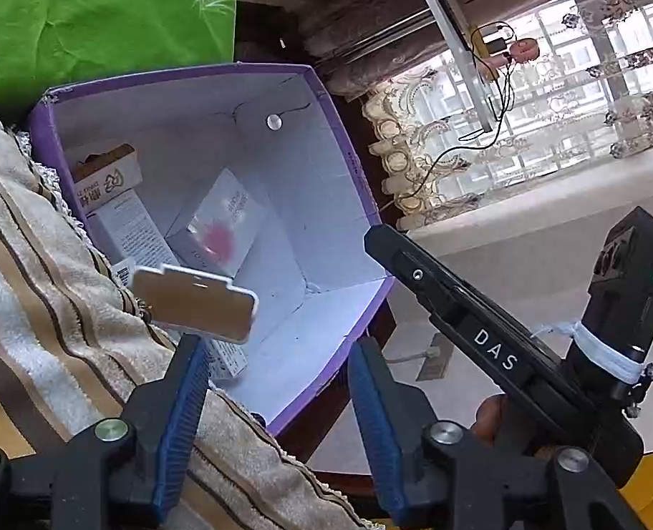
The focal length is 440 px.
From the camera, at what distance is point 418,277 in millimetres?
204

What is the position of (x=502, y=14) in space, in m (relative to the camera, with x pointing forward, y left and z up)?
(1.254, -0.634, 0.835)

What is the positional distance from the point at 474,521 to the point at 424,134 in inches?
67.57

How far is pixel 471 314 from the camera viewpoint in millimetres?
171

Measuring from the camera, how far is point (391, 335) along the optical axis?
5.358 ft

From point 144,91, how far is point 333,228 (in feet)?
0.882

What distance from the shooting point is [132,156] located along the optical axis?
0.948 ft

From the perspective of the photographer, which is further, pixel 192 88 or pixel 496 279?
pixel 496 279

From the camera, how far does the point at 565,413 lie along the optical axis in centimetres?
15.2

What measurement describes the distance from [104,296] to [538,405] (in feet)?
0.547

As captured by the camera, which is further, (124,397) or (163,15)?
(163,15)

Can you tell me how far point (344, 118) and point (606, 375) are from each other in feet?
5.761

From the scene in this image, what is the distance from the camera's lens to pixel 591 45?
4.057ft

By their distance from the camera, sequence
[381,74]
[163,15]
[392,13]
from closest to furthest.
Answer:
[163,15] < [392,13] < [381,74]

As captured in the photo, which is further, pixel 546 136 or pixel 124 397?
pixel 546 136

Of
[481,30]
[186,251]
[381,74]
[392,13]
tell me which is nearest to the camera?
[186,251]

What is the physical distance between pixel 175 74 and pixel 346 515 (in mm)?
272

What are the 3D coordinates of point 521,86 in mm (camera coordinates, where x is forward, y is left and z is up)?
(1436, -745, 643)

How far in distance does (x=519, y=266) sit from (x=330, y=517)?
128.0 cm

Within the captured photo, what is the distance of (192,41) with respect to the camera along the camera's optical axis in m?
0.289

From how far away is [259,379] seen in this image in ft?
1.221

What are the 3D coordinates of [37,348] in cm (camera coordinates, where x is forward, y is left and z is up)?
(9.5, 7.4, -2.3)

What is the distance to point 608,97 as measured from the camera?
127.8cm
